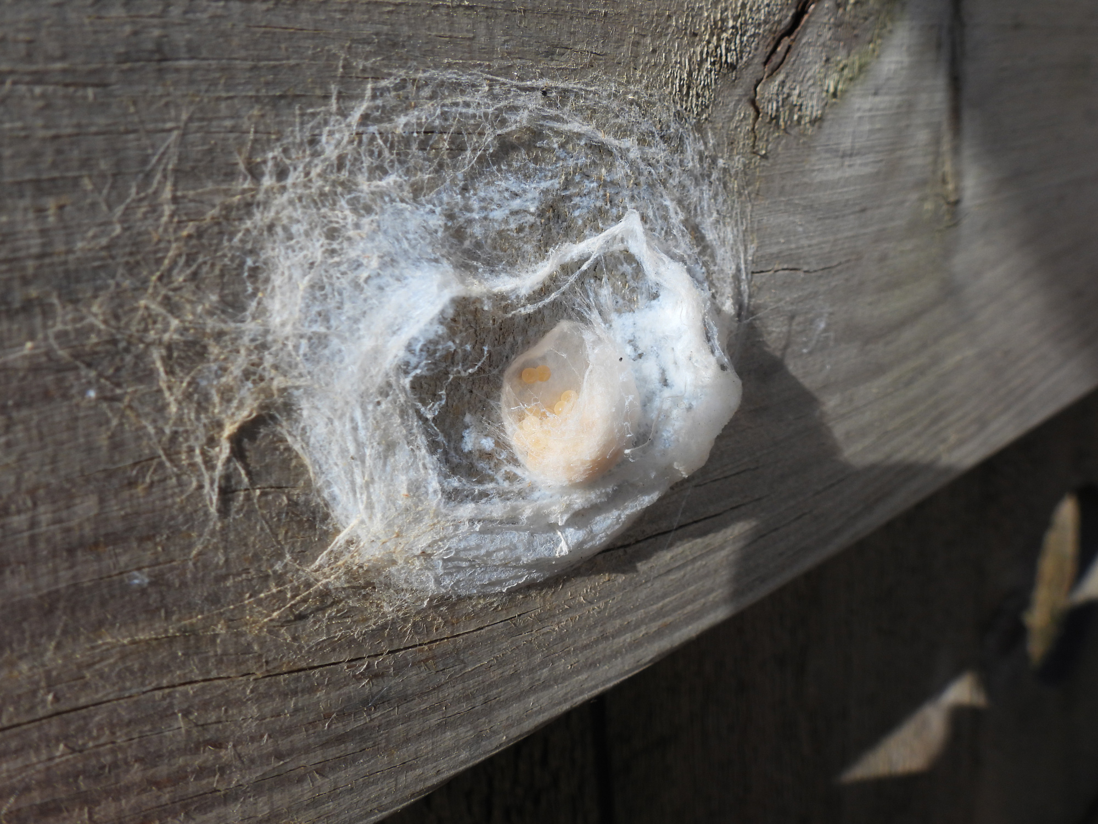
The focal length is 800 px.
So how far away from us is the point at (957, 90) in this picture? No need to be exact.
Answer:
7 centimeters.
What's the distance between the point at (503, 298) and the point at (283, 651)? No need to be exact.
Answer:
2 centimeters.
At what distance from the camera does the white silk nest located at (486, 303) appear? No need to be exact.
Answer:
5 centimeters.
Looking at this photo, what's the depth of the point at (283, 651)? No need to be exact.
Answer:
4 centimeters.
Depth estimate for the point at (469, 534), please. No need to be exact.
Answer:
5 centimeters.
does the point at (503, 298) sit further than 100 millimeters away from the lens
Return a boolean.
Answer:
False
